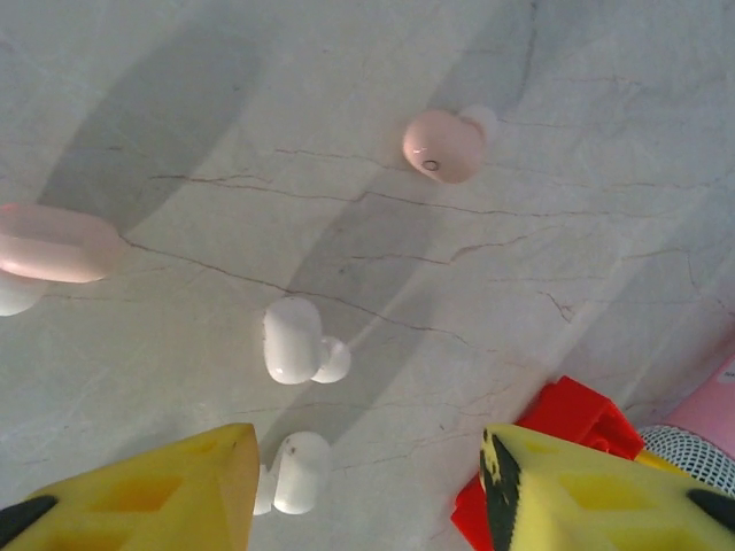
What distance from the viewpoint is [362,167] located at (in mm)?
117

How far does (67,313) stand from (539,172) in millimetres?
133

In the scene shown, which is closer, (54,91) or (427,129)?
(54,91)

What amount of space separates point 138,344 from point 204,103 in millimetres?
57

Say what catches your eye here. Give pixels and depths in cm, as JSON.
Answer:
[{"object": "worktop", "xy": [551, 241], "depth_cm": 14.9}, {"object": "white earbud", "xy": [301, 471], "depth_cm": 11.8}]

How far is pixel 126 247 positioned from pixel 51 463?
0.053 m

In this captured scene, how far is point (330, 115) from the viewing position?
0.362ft

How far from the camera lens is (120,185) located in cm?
9.6

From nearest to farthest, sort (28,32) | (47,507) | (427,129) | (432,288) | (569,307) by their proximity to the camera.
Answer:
(47,507)
(28,32)
(427,129)
(432,288)
(569,307)

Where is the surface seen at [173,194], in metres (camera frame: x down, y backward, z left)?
(-0.018, -0.101, 0.042)

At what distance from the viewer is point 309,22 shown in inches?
4.08

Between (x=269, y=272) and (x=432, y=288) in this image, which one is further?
(x=432, y=288)

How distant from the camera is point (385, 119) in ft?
0.382

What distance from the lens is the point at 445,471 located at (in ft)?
0.504

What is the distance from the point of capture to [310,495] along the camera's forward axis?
0.119 meters

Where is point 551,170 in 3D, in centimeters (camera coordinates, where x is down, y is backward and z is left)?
(-3.4, -14.2, -6.0)

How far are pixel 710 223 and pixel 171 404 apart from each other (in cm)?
20.8

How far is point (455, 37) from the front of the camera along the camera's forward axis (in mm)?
119
